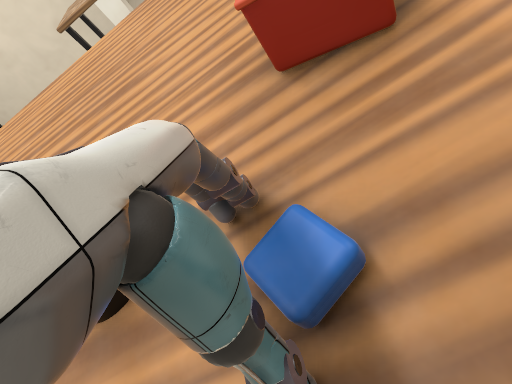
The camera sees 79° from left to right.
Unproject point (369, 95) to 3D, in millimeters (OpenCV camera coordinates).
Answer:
(98, -83, 265)

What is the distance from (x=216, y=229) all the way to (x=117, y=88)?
64.2 cm

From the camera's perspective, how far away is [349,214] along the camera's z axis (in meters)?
0.217

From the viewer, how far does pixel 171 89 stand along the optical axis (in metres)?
0.493

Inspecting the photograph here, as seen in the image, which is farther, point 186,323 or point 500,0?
point 500,0

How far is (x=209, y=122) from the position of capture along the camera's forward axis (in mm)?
380

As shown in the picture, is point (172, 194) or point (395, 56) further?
point (395, 56)

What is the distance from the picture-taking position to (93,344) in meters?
0.282

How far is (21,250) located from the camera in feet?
0.206

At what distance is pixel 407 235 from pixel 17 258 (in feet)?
0.625

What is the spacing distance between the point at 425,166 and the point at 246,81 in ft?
0.819

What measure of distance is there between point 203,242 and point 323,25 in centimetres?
27.9

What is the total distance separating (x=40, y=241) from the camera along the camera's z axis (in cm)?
6.6

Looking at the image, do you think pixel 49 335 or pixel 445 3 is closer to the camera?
pixel 49 335

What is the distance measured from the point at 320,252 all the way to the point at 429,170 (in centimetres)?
9.4

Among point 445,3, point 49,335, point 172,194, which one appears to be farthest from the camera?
point 445,3

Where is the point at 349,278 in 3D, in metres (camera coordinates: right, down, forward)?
(0.055, 0.051, 0.181)

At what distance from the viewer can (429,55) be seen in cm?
25.4

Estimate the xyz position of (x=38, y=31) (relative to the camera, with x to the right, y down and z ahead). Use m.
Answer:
(-3.015, -2.225, 4.266)

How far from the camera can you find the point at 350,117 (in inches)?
10.38

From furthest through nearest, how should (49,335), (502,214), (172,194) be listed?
(502,214) > (172,194) > (49,335)

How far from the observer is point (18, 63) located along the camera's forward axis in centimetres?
446.0

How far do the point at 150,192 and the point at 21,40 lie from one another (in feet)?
18.667
